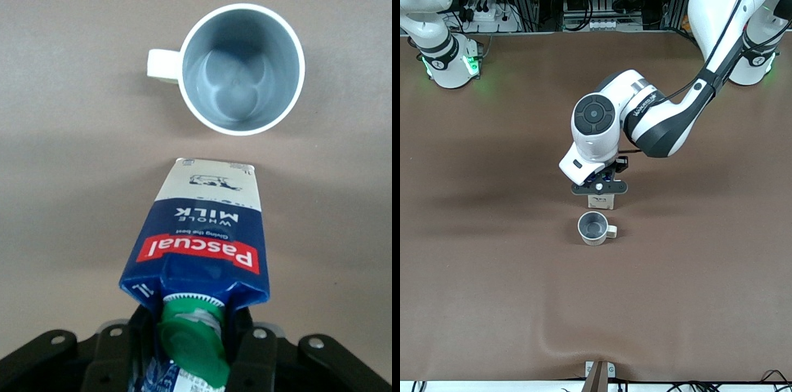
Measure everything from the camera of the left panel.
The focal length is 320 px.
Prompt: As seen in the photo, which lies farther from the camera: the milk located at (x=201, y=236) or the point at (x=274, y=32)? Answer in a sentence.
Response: The point at (x=274, y=32) sits farther back.

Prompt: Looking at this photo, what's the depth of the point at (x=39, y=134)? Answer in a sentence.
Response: I'd say 32.6 centimetres.

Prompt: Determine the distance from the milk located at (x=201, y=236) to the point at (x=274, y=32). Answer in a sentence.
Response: That's roughly 14.9 centimetres.

